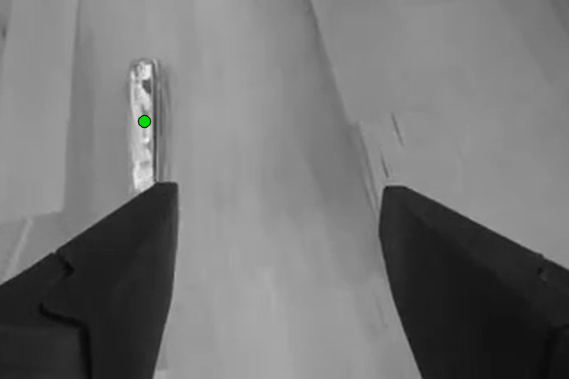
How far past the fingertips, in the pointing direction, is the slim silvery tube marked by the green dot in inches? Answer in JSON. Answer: {"estimate_in": 6.6}
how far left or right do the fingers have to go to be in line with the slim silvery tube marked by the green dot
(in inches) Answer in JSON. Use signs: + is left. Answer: {"left_in": 2.2}
